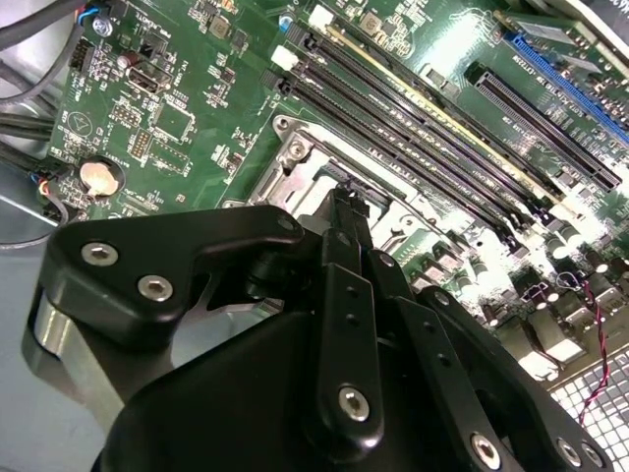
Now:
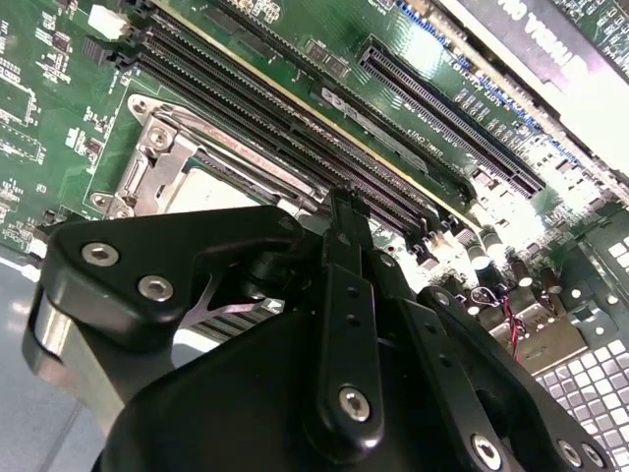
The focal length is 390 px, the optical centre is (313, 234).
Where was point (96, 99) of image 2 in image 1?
[246, 120]
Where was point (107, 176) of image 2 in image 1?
[241, 185]
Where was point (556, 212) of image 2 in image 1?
[627, 206]
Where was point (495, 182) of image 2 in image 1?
[575, 181]
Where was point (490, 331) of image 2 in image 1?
[569, 316]
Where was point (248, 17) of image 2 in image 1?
[384, 51]
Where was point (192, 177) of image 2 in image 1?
[319, 184]
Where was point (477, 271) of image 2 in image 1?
[556, 261]
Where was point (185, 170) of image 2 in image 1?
[315, 178]
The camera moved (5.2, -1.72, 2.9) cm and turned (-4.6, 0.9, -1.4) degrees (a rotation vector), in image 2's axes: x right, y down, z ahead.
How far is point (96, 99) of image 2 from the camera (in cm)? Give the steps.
In image 1: (246, 120)
Lens distortion: small
Without the rotation = (246, 120) rotated by (4.6, -0.9, 1.4) degrees = (241, 83)
Disparity in x = 241 − 96 = 145 px
Pixels from centre = 241 − 313 = -72 px
Depth = (focal length × move right − pixels from centre × move ahead) ÷ disparity = (390 × 5.2 − (-72) × 2.9) ÷ 145 = (2028 − (-208.8)) ÷ 145 = 2236.8 ÷ 145 = 15.4 cm
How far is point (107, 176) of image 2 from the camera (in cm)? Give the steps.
In image 1: (241, 185)
Lens distortion: small
Without the rotation = (241, 185) rotated by (4.6, -0.9, 1.4) degrees = (235, 151)
Disparity in x = 235 − 107 = 128 px
Pixels from centre = 235 − 313 = -78 px
Depth = (focal length × move right − pixels from centre × move ahead) ÷ disparity = (390 × 5.2 − (-78) × 2.9) ÷ 128 = (2028 − (-226.2)) ÷ 128 = 2254.2 ÷ 128 = 17.6 cm
